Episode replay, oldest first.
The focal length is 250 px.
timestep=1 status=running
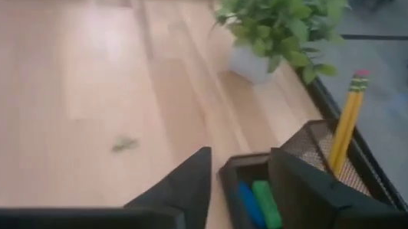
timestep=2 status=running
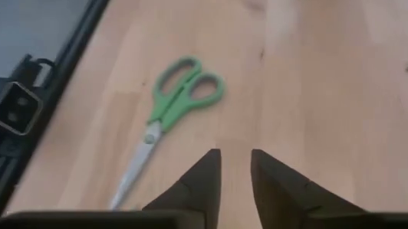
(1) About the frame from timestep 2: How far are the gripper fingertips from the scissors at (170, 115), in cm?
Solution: 17.0 centimeters
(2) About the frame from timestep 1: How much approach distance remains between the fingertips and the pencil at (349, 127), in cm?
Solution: 10.7 centimeters
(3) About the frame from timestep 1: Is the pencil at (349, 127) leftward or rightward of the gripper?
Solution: right
